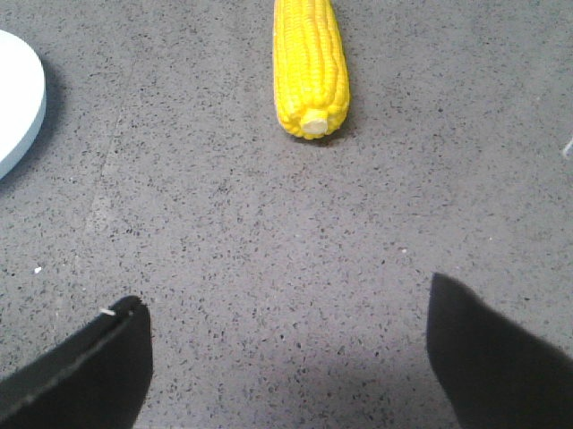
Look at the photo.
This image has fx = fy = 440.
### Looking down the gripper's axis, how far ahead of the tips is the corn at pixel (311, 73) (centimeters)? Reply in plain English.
Along the tool axis, the corn at pixel (311, 73) sits beyond the tool tip by 19.9 cm.

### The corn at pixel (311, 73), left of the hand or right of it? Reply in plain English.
Relative to the gripper, the corn at pixel (311, 73) is on the right.

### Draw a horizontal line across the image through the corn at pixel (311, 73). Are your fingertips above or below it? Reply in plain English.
In the image, the fingertips are below the corn at pixel (311, 73).

